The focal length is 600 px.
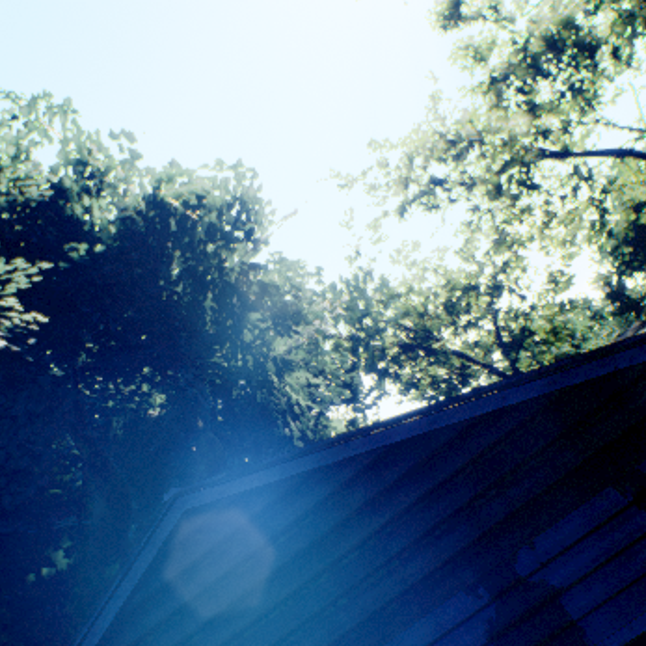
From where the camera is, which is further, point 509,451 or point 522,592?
point 509,451

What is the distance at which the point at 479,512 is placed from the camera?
5.47 meters

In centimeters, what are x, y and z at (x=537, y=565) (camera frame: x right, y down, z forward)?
(185, 214, 525)

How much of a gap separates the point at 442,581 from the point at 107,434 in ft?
69.8

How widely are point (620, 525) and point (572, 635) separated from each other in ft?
3.34

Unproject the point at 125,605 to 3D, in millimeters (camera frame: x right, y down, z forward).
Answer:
(-1940, 2785, 5369)

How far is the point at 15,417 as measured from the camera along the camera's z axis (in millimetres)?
17024

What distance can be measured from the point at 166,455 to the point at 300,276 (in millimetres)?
9816

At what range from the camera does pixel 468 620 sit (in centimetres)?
518

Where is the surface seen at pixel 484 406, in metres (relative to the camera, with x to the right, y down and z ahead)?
(1.36, 0.75, 5.27)

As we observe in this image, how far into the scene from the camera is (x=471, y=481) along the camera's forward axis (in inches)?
220

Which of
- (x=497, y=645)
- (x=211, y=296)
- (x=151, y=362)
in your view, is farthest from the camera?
(x=211, y=296)

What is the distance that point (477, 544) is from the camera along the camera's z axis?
539 centimetres

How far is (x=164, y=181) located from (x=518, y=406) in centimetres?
1589

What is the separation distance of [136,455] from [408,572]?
63.5ft

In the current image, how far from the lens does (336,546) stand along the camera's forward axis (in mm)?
5600

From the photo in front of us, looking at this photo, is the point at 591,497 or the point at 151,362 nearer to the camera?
the point at 591,497

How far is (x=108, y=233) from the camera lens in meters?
17.5

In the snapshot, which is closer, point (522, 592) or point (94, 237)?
point (522, 592)

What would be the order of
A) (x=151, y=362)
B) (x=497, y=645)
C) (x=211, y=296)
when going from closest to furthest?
(x=497, y=645), (x=151, y=362), (x=211, y=296)

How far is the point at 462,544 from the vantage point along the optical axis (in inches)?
213

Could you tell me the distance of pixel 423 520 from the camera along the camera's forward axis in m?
5.54

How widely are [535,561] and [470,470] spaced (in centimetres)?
94
